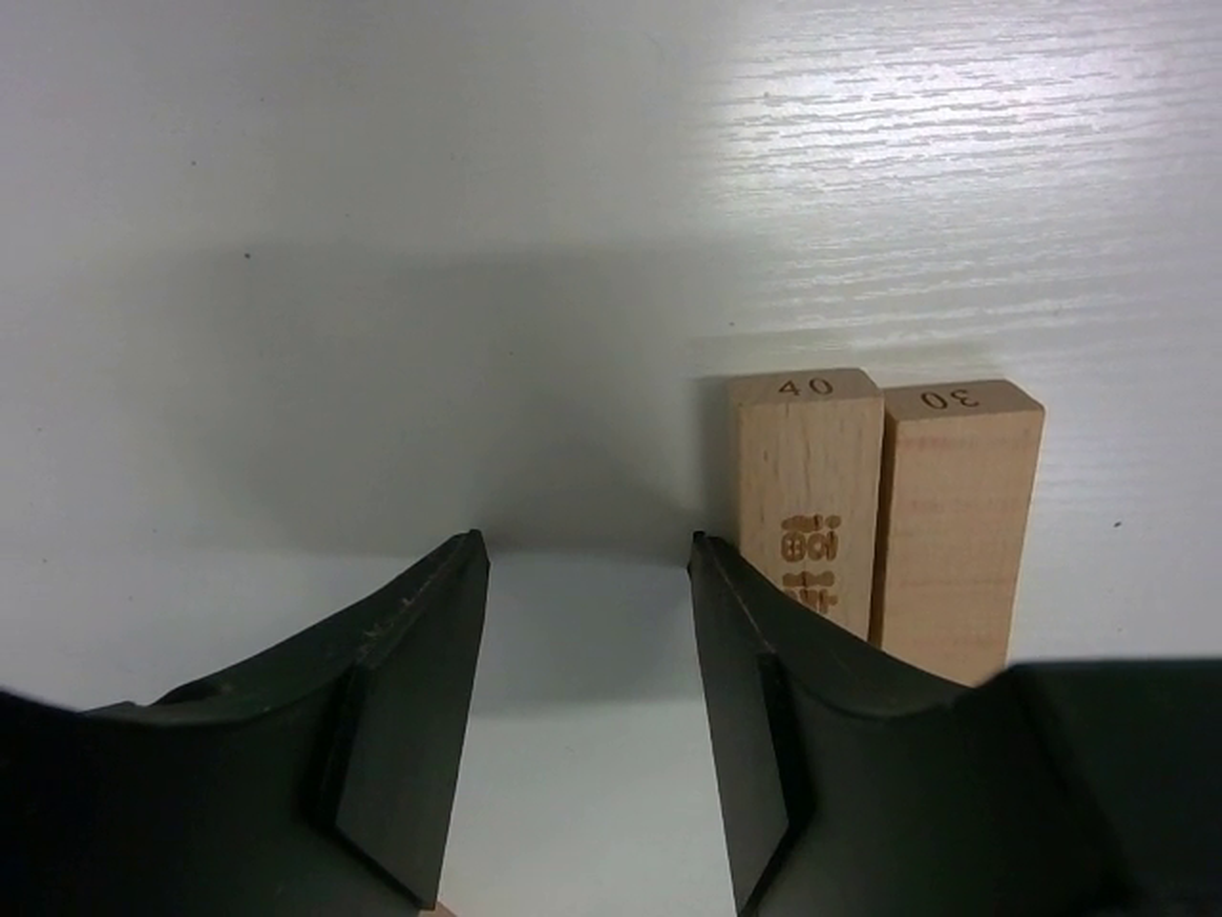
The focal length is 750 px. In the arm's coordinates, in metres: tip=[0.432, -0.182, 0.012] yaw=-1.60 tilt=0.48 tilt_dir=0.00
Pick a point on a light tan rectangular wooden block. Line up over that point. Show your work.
Light tan rectangular wooden block: pixel (808, 428)
Going straight down, the gripper lands at: (584, 547)
Error right in the picture ~ 0.040 m
Error up in the picture ~ 0.030 m
Picture right, in the arm's axes = (cos(yaw), sin(yaw)) = (cos(-1.60), sin(-1.60)) = (-0.029, -1.000)
Picture up, in the arm's axes = (-sin(yaw), cos(yaw)) = (1.000, -0.029)
Move = error right * picture right + error up * picture up = 0.040 * (-0.029, -1.000) + 0.030 * (1.000, -0.029) = (0.029, -0.041) m
Goal = tip + move = (0.432, -0.182) + (0.029, -0.041) = (0.461, -0.223) m
Length of the move = sqrt(0.029**2 + (-0.041)**2) = 0.050 m
Already lined up (within 0.02 m)? 0.050 >= 0.02, so no
